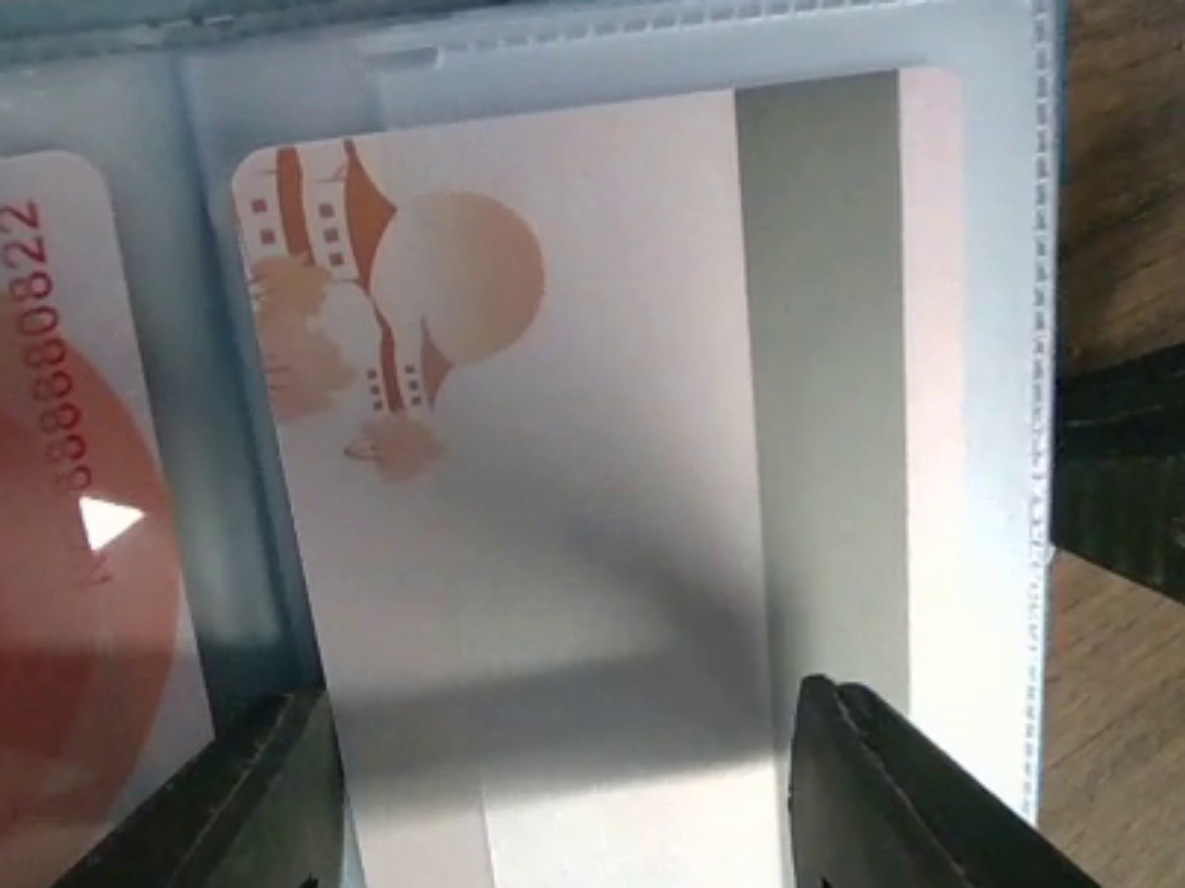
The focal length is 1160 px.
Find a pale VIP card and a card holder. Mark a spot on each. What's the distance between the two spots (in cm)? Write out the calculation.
Pale VIP card: pixel (586, 357), depth ≈ 8.7 cm
Card holder: pixel (174, 77), depth ≈ 7.7 cm
Offset across the image ≈ 3.3 cm
Depth offset = 8.7 - 7.7 = 1.0 cm
Total distance = sqrt(offset across the image^2 + depth offset^2) = sqrt(3.3^2 + 1.0^2) = 3.4 cm
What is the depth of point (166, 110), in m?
0.077
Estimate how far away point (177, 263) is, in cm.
7.9
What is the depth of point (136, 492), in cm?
8.1
